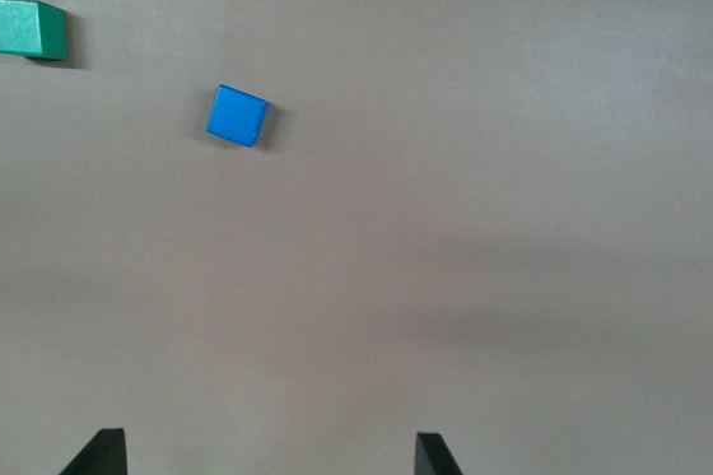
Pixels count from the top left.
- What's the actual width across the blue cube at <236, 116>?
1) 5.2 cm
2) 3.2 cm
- 1) 5.2 cm
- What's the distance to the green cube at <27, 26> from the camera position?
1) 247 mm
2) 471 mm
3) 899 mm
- 2) 471 mm
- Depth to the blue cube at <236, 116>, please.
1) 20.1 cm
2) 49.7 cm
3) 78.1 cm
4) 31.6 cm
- 2) 49.7 cm
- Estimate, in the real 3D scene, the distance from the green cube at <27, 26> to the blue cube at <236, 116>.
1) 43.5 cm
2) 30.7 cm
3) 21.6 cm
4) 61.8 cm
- 3) 21.6 cm
